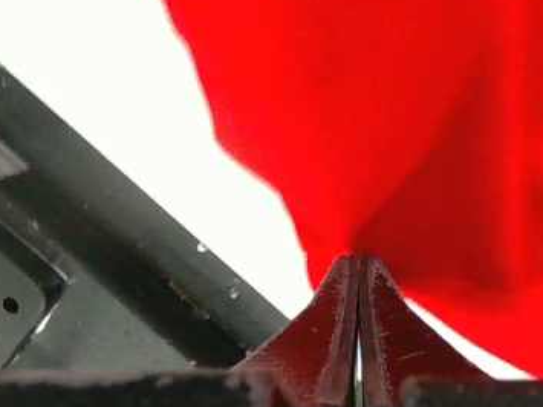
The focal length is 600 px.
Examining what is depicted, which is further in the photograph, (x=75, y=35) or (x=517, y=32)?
(x=75, y=35)

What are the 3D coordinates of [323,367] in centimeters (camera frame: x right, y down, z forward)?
(0.7, 2.2, 8.1)

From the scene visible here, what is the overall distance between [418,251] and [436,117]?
3.5 centimetres

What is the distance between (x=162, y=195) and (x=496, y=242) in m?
0.107

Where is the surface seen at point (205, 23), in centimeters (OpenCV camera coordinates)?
(-1.6, -4.6, 15.6)

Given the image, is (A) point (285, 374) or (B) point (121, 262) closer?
(A) point (285, 374)

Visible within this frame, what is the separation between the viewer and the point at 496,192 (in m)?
0.143

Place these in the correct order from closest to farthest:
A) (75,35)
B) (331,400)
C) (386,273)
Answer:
(331,400)
(386,273)
(75,35)

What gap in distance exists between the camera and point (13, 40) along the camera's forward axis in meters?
0.200

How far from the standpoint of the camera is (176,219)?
0.210 meters

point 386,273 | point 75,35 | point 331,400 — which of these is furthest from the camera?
point 75,35

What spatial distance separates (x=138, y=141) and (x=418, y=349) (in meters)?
0.134

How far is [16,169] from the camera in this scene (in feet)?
0.742

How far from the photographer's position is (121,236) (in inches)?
8.84

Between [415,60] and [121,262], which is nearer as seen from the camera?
[415,60]

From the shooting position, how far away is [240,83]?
159 millimetres

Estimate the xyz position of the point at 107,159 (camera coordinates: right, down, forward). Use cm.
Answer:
(-5.4, -1.5, 21.3)

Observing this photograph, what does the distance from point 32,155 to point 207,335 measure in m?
0.089

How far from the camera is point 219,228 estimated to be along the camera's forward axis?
0.197 metres

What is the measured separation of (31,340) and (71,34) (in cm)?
11.3

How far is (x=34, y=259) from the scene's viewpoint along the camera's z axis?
0.718ft

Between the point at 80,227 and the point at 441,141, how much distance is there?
136mm

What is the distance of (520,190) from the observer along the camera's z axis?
143 millimetres
